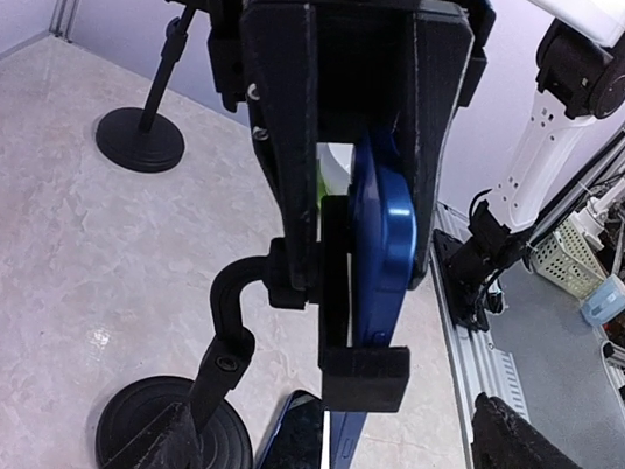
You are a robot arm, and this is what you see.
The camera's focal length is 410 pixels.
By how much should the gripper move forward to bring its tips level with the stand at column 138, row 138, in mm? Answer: 377 mm
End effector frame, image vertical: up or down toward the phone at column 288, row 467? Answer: down
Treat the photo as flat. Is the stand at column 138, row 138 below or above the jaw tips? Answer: above
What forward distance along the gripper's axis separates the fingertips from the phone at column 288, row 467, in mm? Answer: 103 mm
